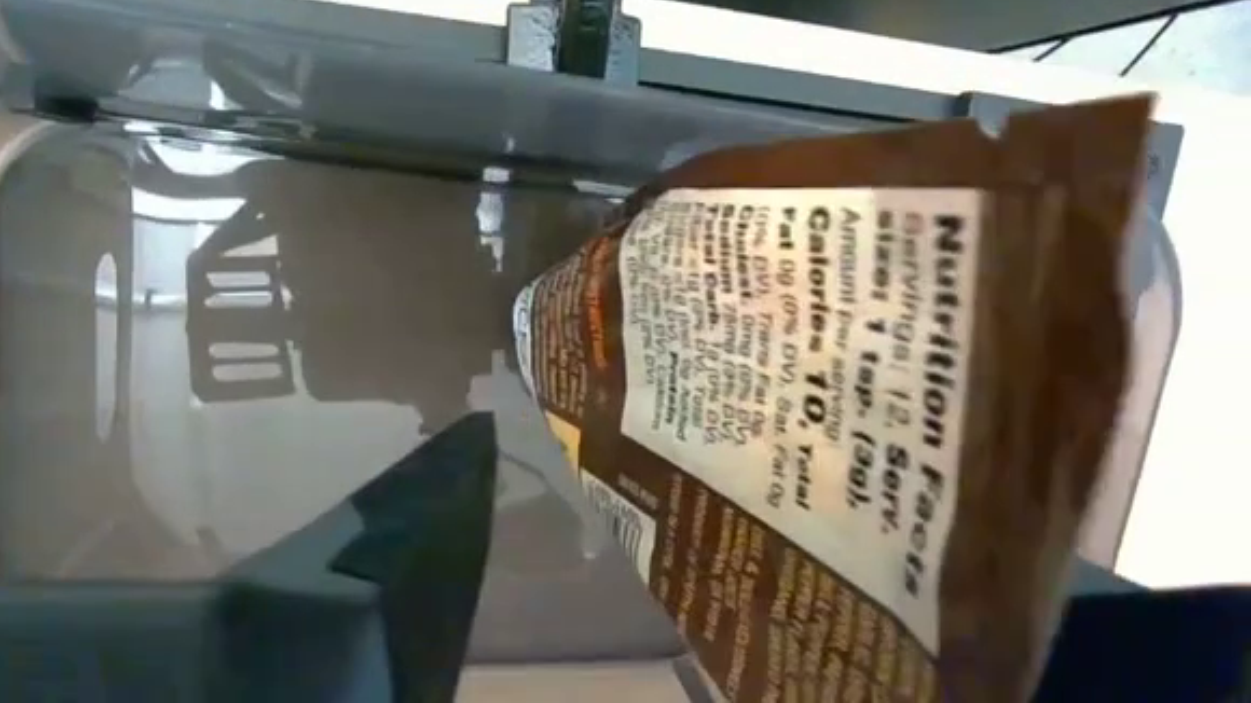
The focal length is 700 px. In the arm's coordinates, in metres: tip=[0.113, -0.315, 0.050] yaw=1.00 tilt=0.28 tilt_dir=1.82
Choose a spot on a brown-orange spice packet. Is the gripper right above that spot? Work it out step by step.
Brown-orange spice packet: at (842, 382)
Going straight down, the gripper lands at: (629, 437)
Error right in the image ≈ 0.003 m
Error up in the image ≈ 0.022 m
Image right, in the arm's axes = (cos(yaw), sin(yaw)) = (cos(1.00), sin(1.00)) = (0.540, 0.841)
Image up, in the arm's axes = (-sin(yaw), cos(yaw)) = (-0.841, 0.540)
Move = error right * image right + error up * image up = 0.003 * (0.540, 0.841) + 0.022 * (-0.841, 0.540) = (-0.017, 0.014) m
New position = tip + move = (0.113, -0.315) + (-0.017, 0.014) = (0.096, -0.301) m
Length of the move = sqrt((-0.017)^2 + 0.014^2) = 0.022 m
Lined up (within 0.02 m)? 0.022 >= 0.02, so no
